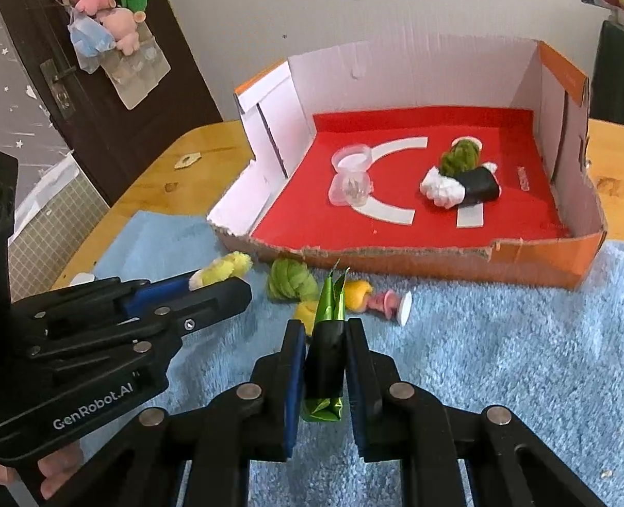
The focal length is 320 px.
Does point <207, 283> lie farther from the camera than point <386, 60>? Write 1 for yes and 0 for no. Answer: 0
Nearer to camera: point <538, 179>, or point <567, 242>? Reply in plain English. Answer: It's point <567, 242>.
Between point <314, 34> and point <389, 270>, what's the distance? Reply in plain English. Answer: Estimated: 127.3 centimeters.
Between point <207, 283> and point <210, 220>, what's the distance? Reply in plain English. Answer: Straight line: 10.8 centimeters.
